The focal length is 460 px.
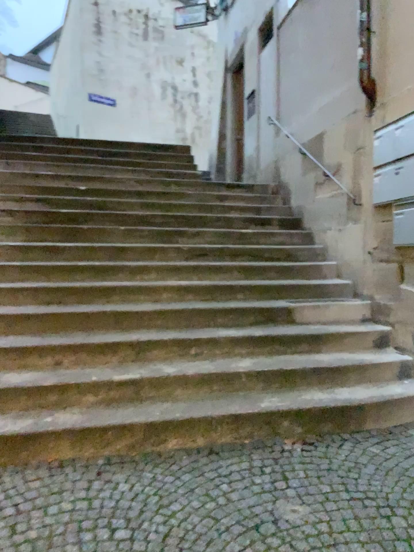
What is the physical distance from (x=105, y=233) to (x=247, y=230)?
148cm

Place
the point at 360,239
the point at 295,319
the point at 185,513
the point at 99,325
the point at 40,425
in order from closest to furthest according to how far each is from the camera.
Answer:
the point at 185,513
the point at 40,425
the point at 99,325
the point at 295,319
the point at 360,239

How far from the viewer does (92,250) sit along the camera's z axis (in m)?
4.19

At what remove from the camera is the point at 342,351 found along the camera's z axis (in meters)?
3.36

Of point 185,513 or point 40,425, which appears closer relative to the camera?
point 185,513

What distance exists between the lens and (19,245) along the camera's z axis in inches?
160

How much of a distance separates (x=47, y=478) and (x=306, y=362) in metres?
1.76

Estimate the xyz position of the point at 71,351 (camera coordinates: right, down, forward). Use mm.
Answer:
(-882, 532, 3021)

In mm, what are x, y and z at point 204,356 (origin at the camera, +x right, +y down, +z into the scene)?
(-9, 584, 3145)

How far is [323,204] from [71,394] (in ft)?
10.2

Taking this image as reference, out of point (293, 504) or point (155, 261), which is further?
point (155, 261)

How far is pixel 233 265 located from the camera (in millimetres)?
4266

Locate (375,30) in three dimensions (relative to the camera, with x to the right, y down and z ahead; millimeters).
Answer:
(1363, -1933, 3729)

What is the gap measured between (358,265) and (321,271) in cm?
40

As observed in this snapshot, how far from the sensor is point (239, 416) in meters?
2.76

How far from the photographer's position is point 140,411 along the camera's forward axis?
8.61 feet

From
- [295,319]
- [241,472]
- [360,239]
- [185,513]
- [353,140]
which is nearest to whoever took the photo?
[185,513]

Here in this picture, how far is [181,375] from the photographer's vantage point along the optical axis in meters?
2.95

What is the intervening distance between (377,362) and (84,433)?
2.03 metres

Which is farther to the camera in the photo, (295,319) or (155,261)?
(155,261)

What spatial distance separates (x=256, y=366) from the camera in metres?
3.05

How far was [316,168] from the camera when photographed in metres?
4.89

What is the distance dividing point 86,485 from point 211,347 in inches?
52.0
